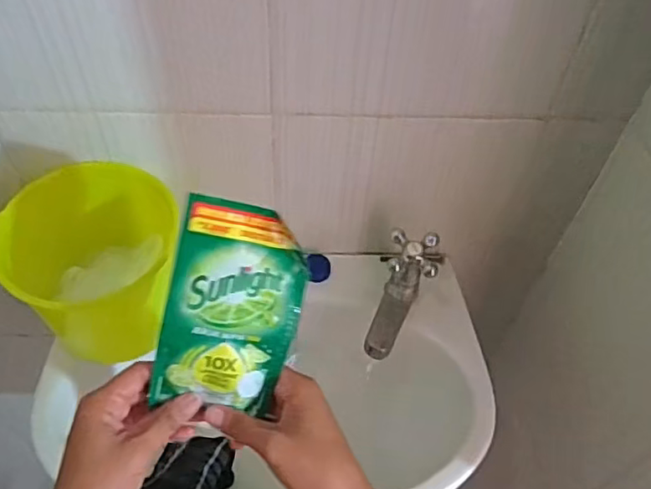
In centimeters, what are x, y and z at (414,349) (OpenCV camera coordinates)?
(9.6, 11.3, 64.0)

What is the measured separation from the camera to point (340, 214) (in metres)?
0.634

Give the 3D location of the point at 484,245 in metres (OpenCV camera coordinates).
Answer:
(0.182, 0.001, 0.681)

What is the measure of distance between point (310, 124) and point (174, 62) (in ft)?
0.413

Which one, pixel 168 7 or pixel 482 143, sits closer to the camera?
pixel 168 7

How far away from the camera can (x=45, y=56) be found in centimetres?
48.1

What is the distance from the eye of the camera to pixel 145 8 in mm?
450

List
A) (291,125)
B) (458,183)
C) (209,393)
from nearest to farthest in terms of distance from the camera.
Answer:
(209,393) → (291,125) → (458,183)

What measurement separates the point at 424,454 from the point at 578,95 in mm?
359

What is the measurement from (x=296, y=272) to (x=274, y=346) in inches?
2.17

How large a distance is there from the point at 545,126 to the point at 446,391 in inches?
10.77

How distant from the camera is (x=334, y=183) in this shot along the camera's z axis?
1.954 ft

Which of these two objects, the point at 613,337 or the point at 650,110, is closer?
the point at 650,110

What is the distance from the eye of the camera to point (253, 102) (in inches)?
20.38

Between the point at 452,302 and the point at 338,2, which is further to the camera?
the point at 452,302

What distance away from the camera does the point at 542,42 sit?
482 mm

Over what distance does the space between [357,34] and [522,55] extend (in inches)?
5.44

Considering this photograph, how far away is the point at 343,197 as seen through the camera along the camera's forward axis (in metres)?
0.611

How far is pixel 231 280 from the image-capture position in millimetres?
400

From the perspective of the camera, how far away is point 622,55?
488 mm

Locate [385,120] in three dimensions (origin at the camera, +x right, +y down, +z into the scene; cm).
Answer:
(5.4, -11.2, 53.5)

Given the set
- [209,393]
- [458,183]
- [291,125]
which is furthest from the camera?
[458,183]

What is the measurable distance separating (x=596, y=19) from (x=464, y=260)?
30.4 centimetres
